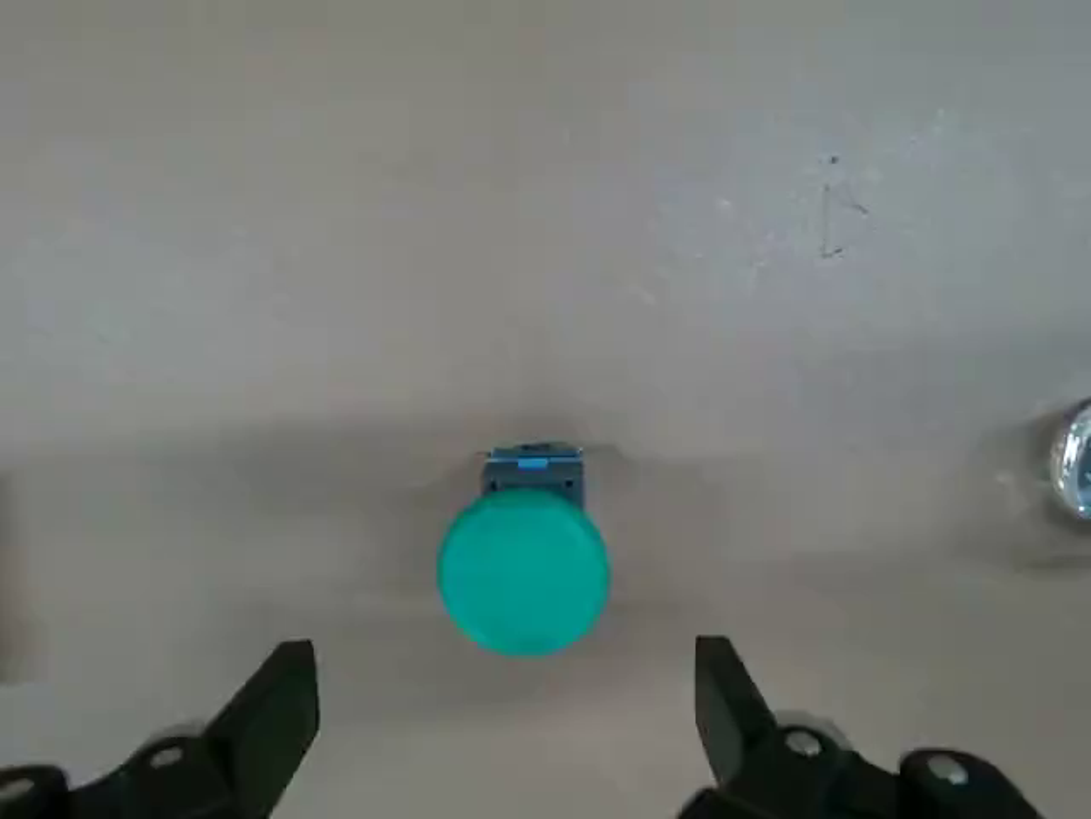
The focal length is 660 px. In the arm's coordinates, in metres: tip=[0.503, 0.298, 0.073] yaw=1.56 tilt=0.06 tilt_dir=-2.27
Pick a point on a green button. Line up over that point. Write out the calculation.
Green button: at (524, 567)
Spot straight below the gripper: (511, 643)
Gap right in the picture ≈ 0.004 m
Gap up in the picture ≈ 0.020 m
Picture right, in the arm's axes = (cos(yaw), sin(yaw)) = (cos(1.56), sin(1.56)) = (0.011, 1.000)
Picture up, in the arm's axes = (-sin(yaw), cos(yaw)) = (-1.000, 0.011)
Move = gap right · picture right + gap up · picture up = 0.004 · (0.011, 1.000) + 0.020 · (-1.000, 0.011) = (-0.020, 0.004) m
Goal = tip + move = (0.503, 0.298) + (-0.020, 0.004) = (0.483, 0.302) m
Length of the move = √((-0.020)² + 0.004²) = 0.02040 m
Lined up before the move (within 0.02 m)? 0.02040 ≥ 0.02, so no
